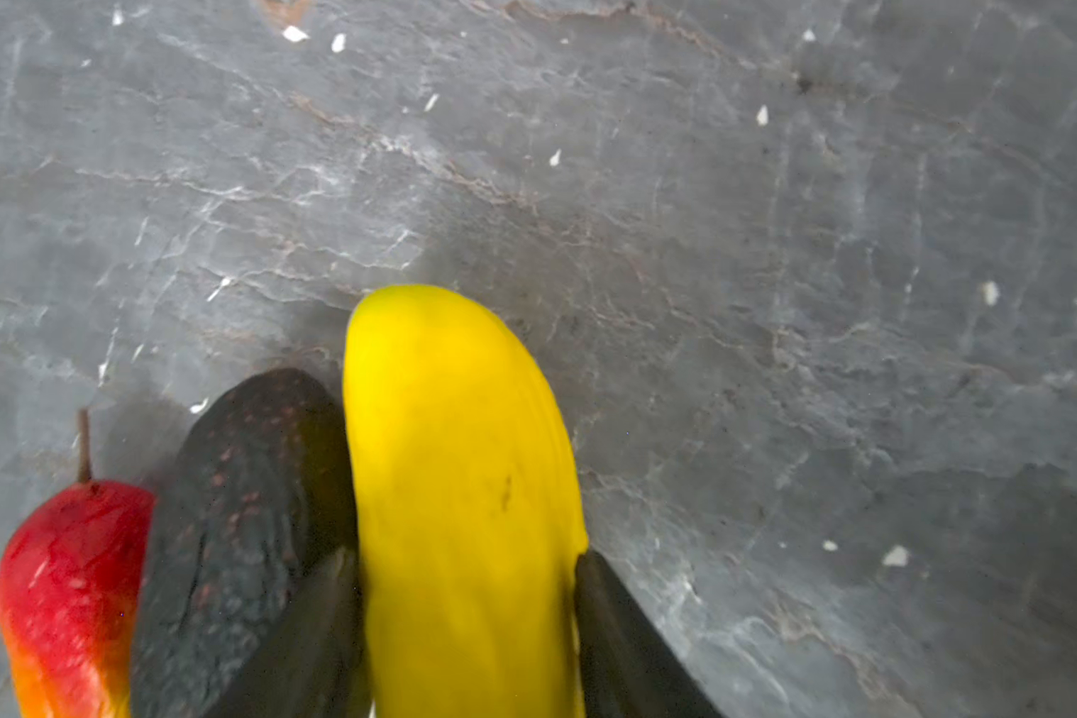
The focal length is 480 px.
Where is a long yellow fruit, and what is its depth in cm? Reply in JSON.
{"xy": [472, 533], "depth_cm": 8.6}
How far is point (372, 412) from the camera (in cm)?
9.6
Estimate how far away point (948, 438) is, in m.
0.125
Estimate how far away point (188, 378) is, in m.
0.142
